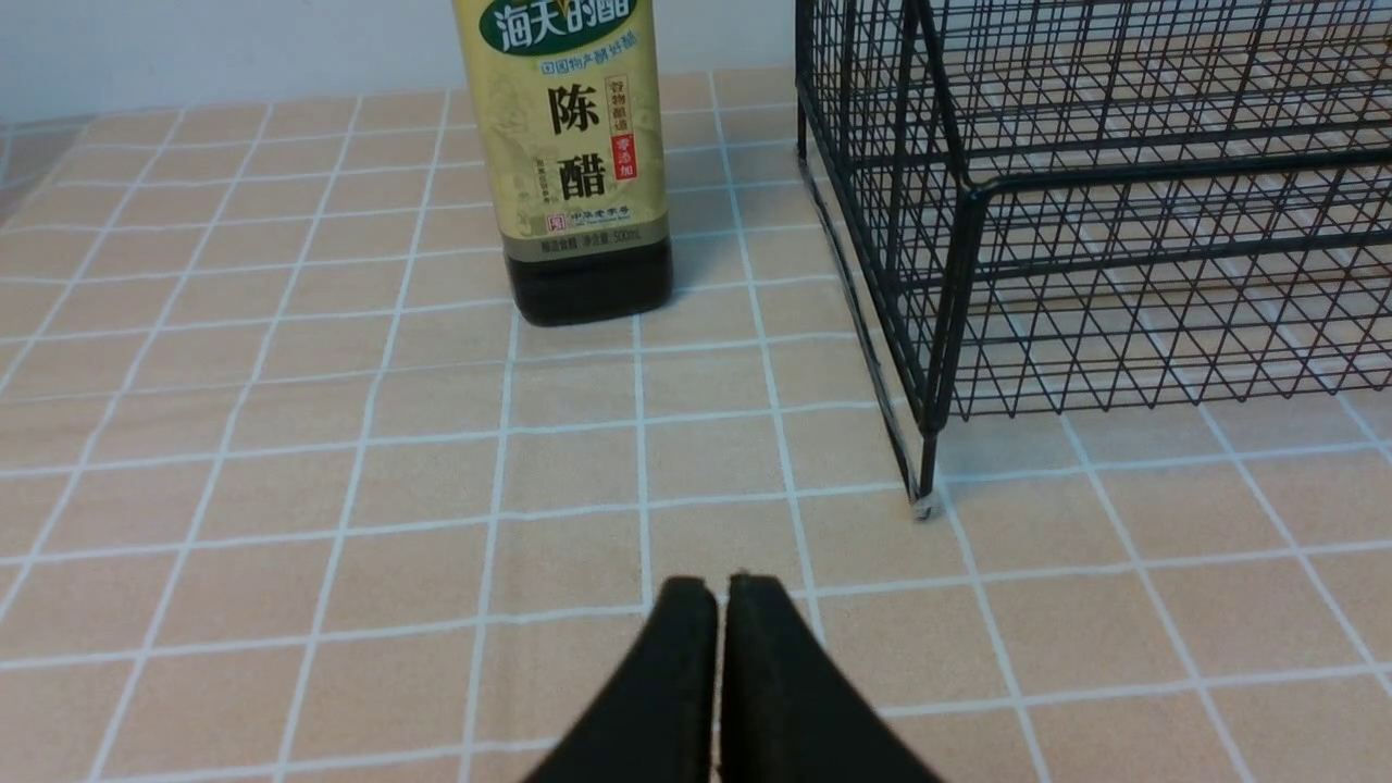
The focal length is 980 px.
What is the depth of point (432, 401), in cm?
35.2
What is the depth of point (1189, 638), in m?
0.267
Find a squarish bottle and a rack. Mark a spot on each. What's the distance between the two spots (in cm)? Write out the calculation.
Squarish bottle: pixel (558, 52), depth ≈ 30.6 cm
Rack: pixel (1143, 99), depth ≈ 48.0 cm
Offset in the image plane ≈ 26.2 cm
Depth offset = 48.0 - 30.6 = 17.4 cm
Straight-line distance = √(offset in the image plane² + depth offset²) = √(26.2² + 17.4²) = 31.5 cm
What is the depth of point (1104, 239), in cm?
40.0
